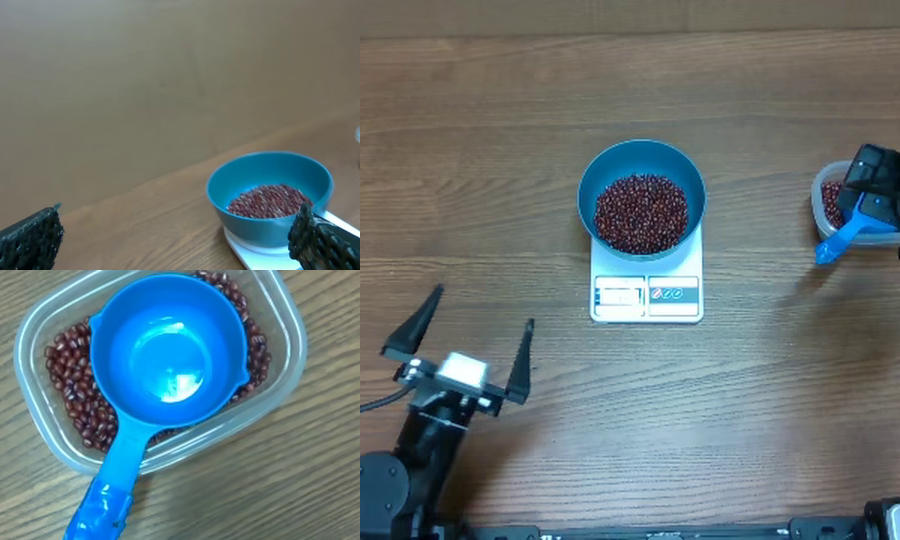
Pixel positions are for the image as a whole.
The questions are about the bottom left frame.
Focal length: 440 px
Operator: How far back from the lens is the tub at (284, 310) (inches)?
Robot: Somewhere near 9.9 inches.
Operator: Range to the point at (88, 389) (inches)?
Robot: Around 10.8 inches.
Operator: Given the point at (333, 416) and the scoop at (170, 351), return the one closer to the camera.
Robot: The scoop at (170, 351) is nearer.
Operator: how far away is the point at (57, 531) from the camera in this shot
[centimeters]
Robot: The camera is 30.4 centimeters from the point at (57, 531).
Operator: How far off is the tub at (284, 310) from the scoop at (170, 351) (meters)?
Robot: They're about 0.071 meters apart.
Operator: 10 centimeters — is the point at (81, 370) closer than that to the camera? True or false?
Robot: false
